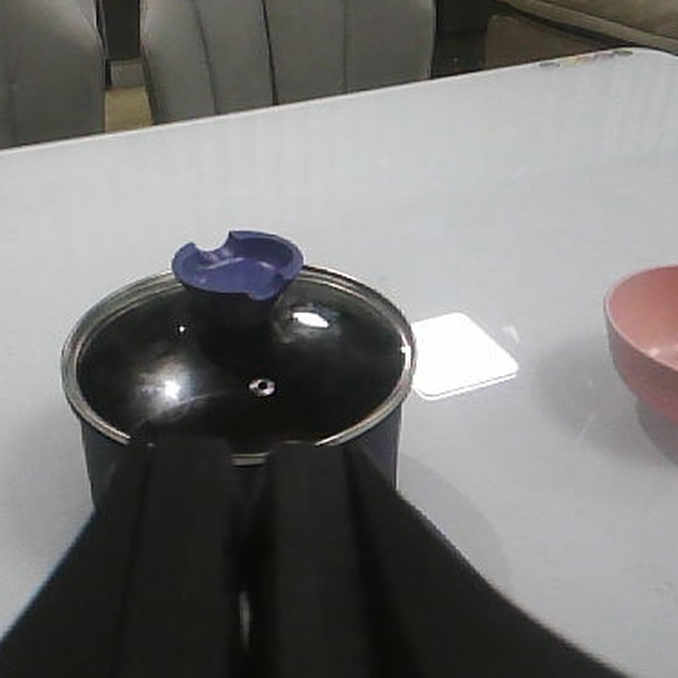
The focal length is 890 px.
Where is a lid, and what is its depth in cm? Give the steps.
Position in the image: (317, 371)
Endpoints: (64, 388), (411, 341)
Size in pixels = √((411 - 64)² + (388 - 341)²) = 350 px
True size ≈ 16.7 cm
Distance = focal length · true size / size in pixels = 890 · 16.7 / 350 = 42.5 cm
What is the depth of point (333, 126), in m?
0.944
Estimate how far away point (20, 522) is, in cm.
45.7
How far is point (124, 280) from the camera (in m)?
0.671
